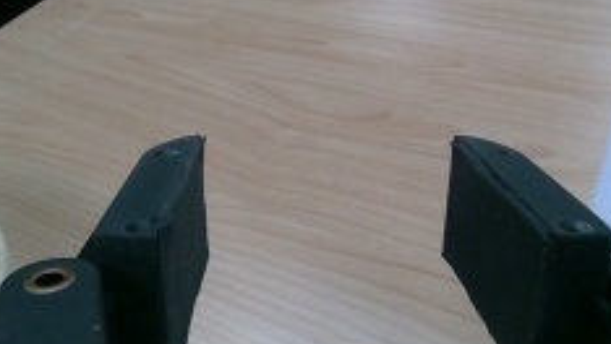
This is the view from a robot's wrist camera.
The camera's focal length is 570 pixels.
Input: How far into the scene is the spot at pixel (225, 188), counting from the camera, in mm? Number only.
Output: 314
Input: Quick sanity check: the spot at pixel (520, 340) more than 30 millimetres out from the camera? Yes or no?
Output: Yes.
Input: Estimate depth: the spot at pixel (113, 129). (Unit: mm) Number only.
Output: 367
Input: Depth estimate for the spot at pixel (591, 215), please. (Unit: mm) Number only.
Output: 74
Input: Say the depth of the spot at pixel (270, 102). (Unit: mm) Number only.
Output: 363
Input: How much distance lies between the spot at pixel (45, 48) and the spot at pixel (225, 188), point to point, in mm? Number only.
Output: 253
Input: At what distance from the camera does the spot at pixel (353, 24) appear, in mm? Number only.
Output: 415
